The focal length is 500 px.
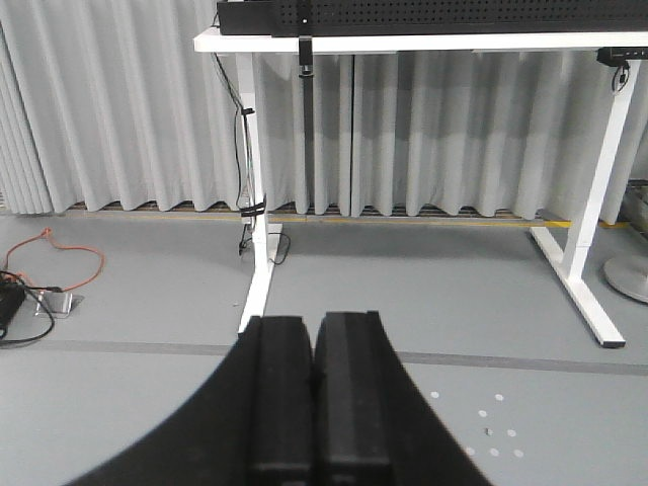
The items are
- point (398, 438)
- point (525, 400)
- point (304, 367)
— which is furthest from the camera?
point (525, 400)

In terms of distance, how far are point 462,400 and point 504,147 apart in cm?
109.3

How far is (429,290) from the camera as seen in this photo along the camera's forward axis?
1.662 metres

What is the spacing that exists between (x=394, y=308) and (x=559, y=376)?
485 millimetres

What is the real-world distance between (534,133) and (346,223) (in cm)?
79.4

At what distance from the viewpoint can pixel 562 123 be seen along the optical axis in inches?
75.16

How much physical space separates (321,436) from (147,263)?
1846mm

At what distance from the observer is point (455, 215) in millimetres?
2076

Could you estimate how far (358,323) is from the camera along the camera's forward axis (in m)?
0.115

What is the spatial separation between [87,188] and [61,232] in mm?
208

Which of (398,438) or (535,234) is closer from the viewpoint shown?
(398,438)

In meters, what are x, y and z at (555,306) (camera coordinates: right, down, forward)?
(0.761, 0.264, 1.578)

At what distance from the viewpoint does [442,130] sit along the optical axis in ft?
6.384

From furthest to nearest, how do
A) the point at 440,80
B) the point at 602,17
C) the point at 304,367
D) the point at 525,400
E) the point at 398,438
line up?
the point at 440,80 → the point at 525,400 → the point at 602,17 → the point at 304,367 → the point at 398,438

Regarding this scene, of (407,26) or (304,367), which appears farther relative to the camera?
(407,26)

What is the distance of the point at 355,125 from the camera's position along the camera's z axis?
1899 mm

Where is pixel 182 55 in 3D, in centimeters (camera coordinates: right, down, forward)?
(-48.1, -62.1, 187.2)

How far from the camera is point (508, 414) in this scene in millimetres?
1210

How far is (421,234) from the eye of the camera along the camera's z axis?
1992mm

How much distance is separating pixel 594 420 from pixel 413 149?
1.104m

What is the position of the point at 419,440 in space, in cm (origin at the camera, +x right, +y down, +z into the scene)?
(1.7, 3.5, 8.0)

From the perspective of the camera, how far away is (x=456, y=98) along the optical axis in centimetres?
185.8

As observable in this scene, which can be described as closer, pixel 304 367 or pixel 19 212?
pixel 304 367
